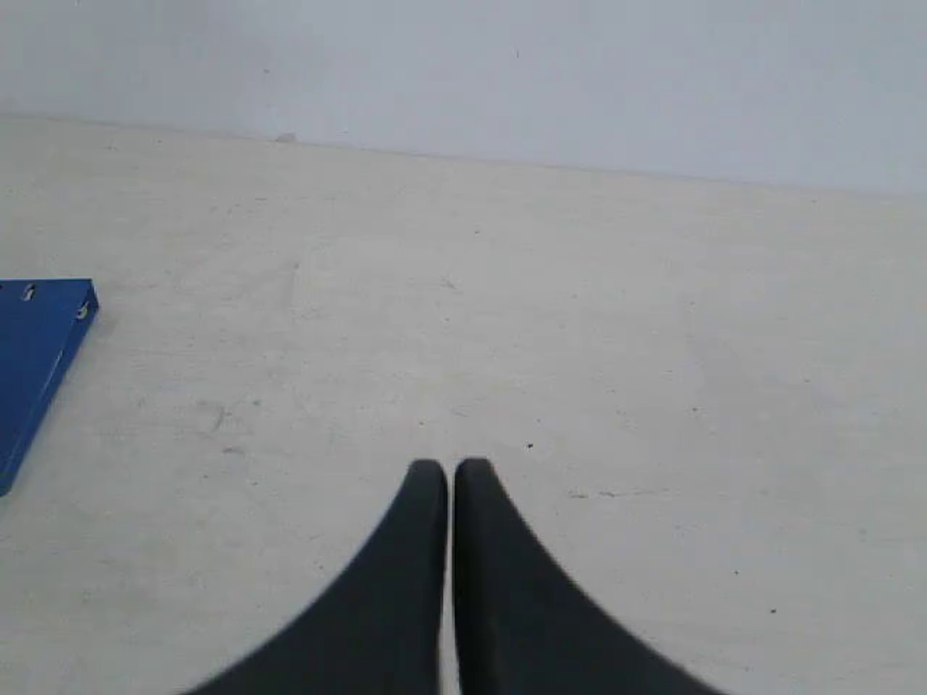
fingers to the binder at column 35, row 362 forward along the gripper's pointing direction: 0.253 metres
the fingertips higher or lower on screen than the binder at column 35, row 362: lower
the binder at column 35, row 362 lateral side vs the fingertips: left
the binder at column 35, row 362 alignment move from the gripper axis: left 0.224 metres / down 0.085 metres
